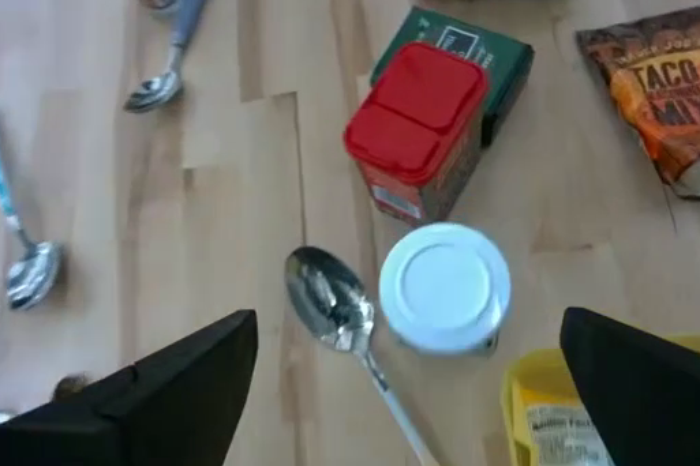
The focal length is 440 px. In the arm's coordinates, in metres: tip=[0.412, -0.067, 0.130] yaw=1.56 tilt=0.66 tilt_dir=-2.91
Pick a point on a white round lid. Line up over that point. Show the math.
White round lid: at (444, 277)
Going straight down, the gripper lands at: (424, 339)
Offset right in the picture ≈ 0.007 m
Offset up in the picture ≈ 0.020 m
Picture right, in the arm's axes = (cos(yaw), sin(yaw)) = (cos(1.56), sin(1.56)) = (0.011, 1.000)
Picture up, in the arm's axes = (-sin(yaw), cos(yaw)) = (-1.000, 0.011)
Move = offset right · picture right + offset up · picture up = 0.007 · (0.011, 1.000) + 0.020 · (-1.000, 0.011) = (-0.020, 0.007) m
Goal = tip + move = (0.412, -0.067) + (-0.020, 0.007) = (0.392, -0.060) m
Distance to move = √((-0.020)² + 0.007²) = 0.021 m
Lined up to begin with (within 0.02 m)? 0.021 ≥ 0.02, so no
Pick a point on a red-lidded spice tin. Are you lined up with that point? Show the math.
Red-lidded spice tin: at (411, 138)
Going straight down, the gripper lands at: (424, 339)
Offset right in the picture ≈ -0.005 m
Offset up in the picture ≈ 0.089 m
Picture right, in the arm's axes = (cos(yaw), sin(yaw)) = (cos(1.56), sin(1.56)) = (0.011, 1.000)
Picture up, in the arm's axes = (-sin(yaw), cos(yaw)) = (-1.000, 0.011)
Move = offset right · picture right + offset up · picture up = -0.005 · (0.011, 1.000) + 0.089 · (-1.000, 0.011) = (-0.089, -0.004) m
Goal = tip + move = (0.412, -0.067) + (-0.089, -0.004) = (0.323, -0.071) m
Distance to move = √((-0.089)² + (-0.004)²) = 0.089 m
Lined up (within 0.02 m)? 0.089 ≥ 0.02, so no
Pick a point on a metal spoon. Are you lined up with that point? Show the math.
Metal spoon: at (326, 288)
Going straight down, the gripper lands at: (424, 339)
Offset right in the picture ≈ -0.058 m
Offset up in the picture ≈ 0.035 m
Picture right, in the arm's axes = (cos(yaw), sin(yaw)) = (cos(1.56), sin(1.56)) = (0.011, 1.000)
Picture up, in the arm's axes = (-sin(yaw), cos(yaw)) = (-1.000, 0.011)
Move = offset right · picture right + offset up · picture up = -0.058 · (0.011, 1.000) + 0.035 · (-1.000, 0.011) = (-0.036, -0.058) m
Goal = tip + move = (0.412, -0.067) + (-0.036, -0.058) = (0.376, -0.125) m
Distance to move = √((-0.036)² + (-0.058)²) = 0.068 m
Lined up (within 0.02 m)? 0.068 ≥ 0.02, so no
